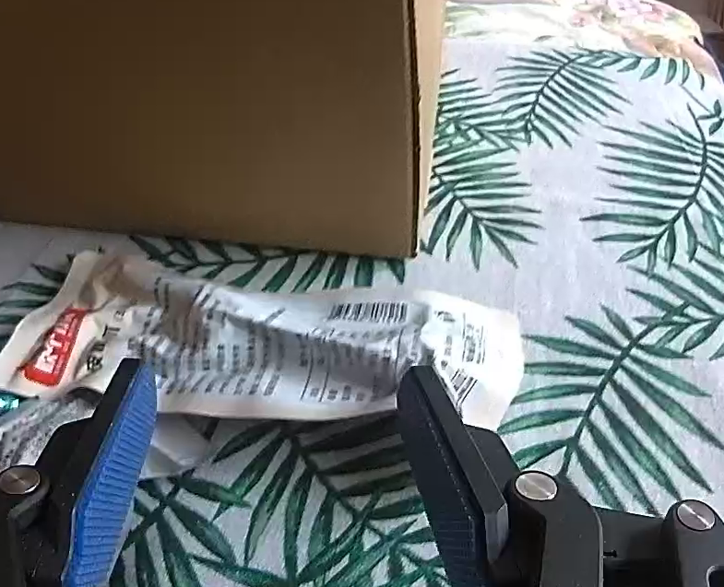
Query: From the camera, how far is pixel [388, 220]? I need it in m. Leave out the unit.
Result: 0.195
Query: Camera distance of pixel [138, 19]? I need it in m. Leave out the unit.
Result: 0.146
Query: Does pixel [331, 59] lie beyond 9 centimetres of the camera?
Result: Yes.
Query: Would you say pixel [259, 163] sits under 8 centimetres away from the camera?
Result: No.
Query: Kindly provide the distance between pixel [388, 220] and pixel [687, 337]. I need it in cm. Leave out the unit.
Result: 11.5
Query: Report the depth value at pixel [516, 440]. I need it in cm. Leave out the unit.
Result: 15.9
